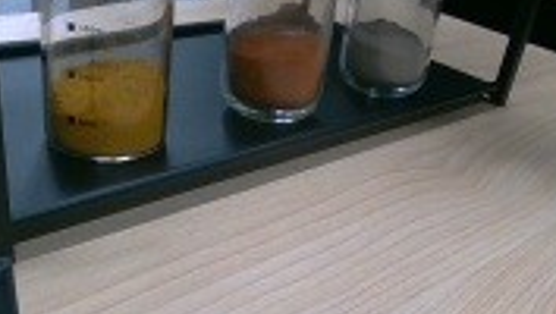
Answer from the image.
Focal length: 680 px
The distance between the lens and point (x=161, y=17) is 39.5 cm.
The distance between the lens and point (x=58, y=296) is 30.2 cm.
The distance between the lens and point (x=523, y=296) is 35.5 cm.
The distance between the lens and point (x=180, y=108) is 49.2 cm.
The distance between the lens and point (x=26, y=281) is 30.8 cm.
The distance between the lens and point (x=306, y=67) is 47.8 cm.
